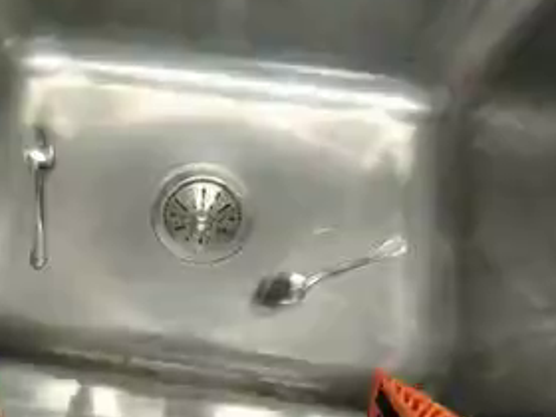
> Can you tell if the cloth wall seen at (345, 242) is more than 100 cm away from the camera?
No cloth wall visible
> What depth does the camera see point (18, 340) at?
41.5 cm
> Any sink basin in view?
Yes
